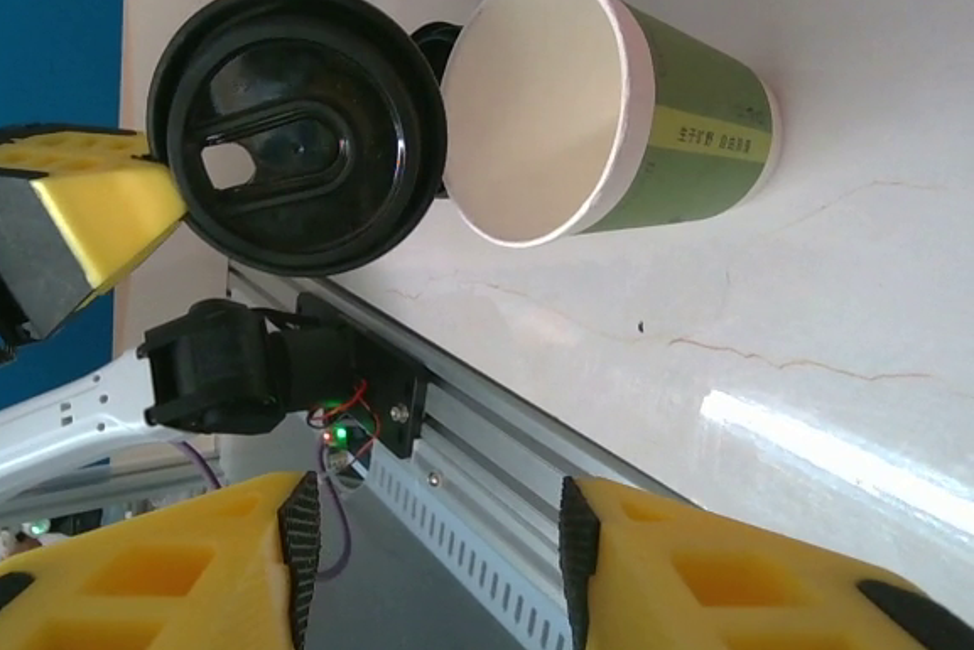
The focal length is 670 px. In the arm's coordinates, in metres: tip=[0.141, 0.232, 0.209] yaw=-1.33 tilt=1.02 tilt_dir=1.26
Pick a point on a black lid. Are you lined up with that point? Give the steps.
Black lid: pixel (296, 73)
Going straight down, the gripper lands at: (949, 375)
Error right in the image ≈ -0.093 m
Error up in the image ≈ 0.087 m
Image right, in the arm's axes = (cos(yaw), sin(yaw)) = (cos(-1.33), sin(-1.33)) = (0.238, -0.971)
Image up, in the arm's axes = (-sin(yaw), cos(yaw)) = (0.971, 0.238)
Move = error right · image right + error up · image up = -0.093 · (0.238, -0.971) + 0.087 · (0.971, 0.238) = (0.062, 0.111) m
Goal = tip + move = (0.141, 0.232) + (0.062, 0.111) = (0.203, 0.343) m
Length of the move = √(0.062² + 0.111²) = 0.127 m
Lined up (within 0.02 m)? 0.127 ≥ 0.02, so no
